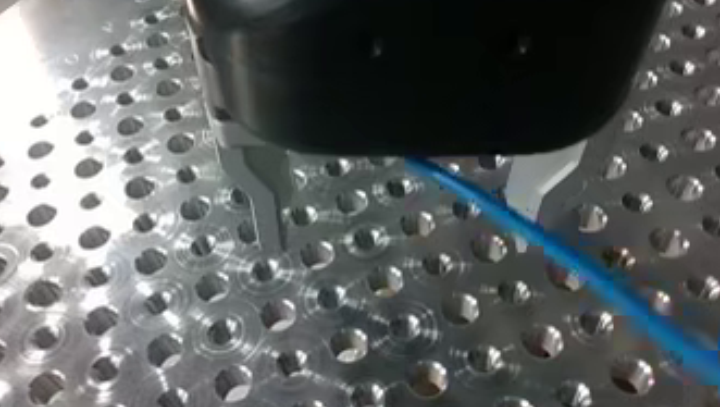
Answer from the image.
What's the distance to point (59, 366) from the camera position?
16 centimetres, roughly.

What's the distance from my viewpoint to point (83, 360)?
Maybe 16 centimetres.

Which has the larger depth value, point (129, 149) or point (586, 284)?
It would be point (129, 149).

